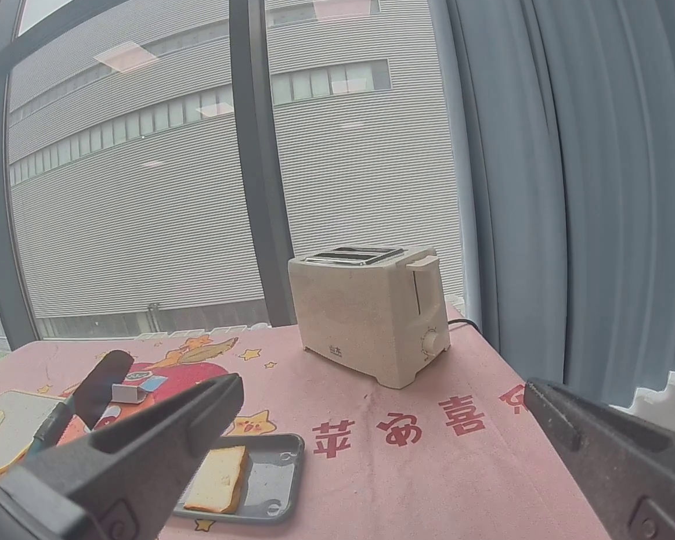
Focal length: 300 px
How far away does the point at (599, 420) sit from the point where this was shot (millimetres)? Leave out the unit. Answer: 60
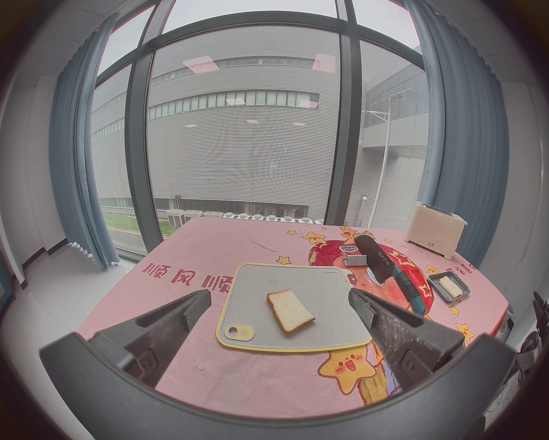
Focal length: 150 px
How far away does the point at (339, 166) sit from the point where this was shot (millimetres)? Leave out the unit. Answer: 819
